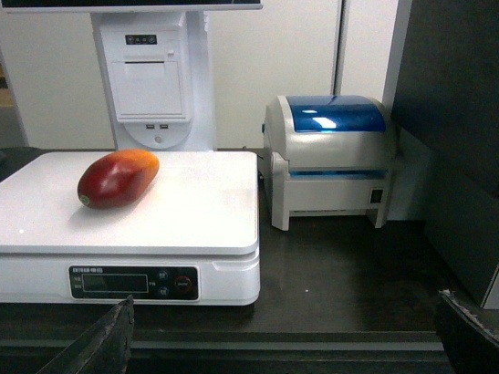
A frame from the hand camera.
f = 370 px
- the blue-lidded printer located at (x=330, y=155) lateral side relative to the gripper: Right
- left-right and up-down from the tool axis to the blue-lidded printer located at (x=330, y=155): Right 3.8 inches, down 3.8 inches
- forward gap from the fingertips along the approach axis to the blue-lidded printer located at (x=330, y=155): 15.7 inches
